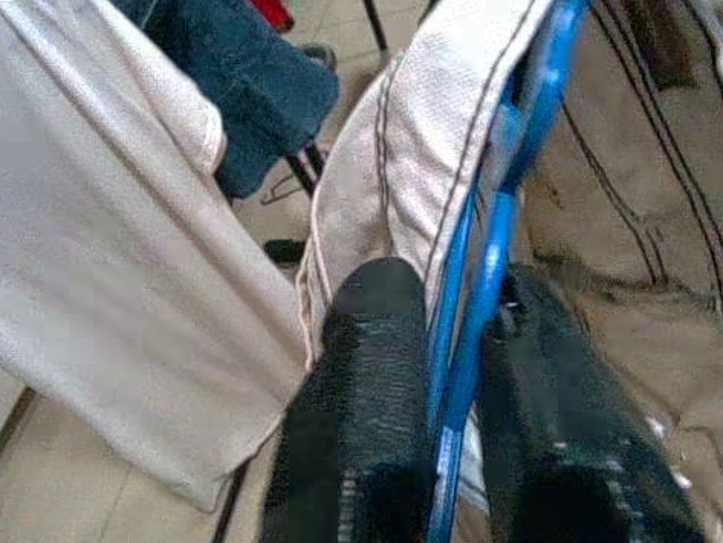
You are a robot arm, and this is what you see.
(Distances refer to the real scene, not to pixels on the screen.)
Operator: What distance is there between the spot at pixel <405, 144> and the spot at pixel <356, 205>? No need to be exact.
Robot: 1 inch.
Operator: What's the z-distance of the spot at pixel <112, 421> from the camera? No need to be exact.
Robot: 32 inches.
Operator: The spot at pixel <474, 25> — depth? No need to be exact.
Robot: 4 inches.
Operator: Camera-to-spot at pixel <356, 205> range? No need to be exact.
Robot: 5 inches.
Operator: is the camera less than 5 inches away from the spot at pixel <439, 337>
Robot: Yes.
Operator: the depth at the spot at pixel <300, 117>? No need to be exact.
Robot: 32 inches.
Operator: Report the depth value at the spot at pixel <405, 144>. No need to be exact.
Robot: 4 inches.
